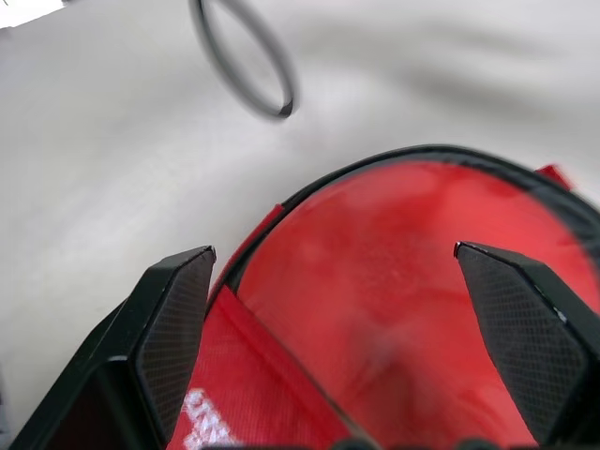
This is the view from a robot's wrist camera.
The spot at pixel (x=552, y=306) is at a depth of 3 in.
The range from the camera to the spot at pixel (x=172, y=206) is 11 in.
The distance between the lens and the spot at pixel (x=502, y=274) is 3 in.
